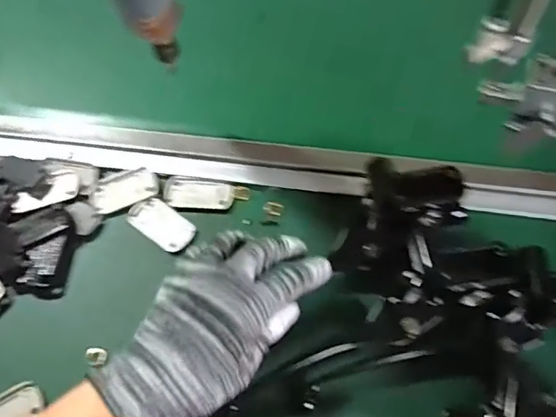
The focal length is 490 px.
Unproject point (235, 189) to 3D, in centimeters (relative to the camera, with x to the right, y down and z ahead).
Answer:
(-3.6, -1.6, 41.2)

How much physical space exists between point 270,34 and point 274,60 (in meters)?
0.029

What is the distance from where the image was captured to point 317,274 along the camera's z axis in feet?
1.089

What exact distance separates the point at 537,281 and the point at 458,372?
0.081m

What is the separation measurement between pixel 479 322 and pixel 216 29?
1.348 feet

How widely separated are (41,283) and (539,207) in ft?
1.325

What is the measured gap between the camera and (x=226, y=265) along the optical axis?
0.315 m

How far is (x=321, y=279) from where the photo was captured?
1.096 feet

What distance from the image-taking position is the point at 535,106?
274 millimetres

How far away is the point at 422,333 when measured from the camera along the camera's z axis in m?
0.341

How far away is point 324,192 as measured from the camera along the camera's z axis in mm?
395

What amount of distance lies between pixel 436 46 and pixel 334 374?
1.185 feet

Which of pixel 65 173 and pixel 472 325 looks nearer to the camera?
pixel 472 325

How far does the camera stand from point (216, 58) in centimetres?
56.3

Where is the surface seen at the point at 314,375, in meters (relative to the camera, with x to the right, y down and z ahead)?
(0.026, 0.117, 0.345)

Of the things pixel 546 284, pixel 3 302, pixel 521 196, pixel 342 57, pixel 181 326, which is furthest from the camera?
pixel 342 57

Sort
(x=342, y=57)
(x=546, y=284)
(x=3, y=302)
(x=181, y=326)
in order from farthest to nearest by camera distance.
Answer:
(x=342, y=57), (x=3, y=302), (x=546, y=284), (x=181, y=326)

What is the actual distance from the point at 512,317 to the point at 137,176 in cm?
30.5

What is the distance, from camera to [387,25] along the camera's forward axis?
539mm

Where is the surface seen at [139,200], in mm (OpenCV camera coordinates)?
(-114, -6, 407)

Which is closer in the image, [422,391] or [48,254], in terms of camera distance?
[422,391]

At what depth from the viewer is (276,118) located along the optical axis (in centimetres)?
57.8

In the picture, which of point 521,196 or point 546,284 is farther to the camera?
point 521,196
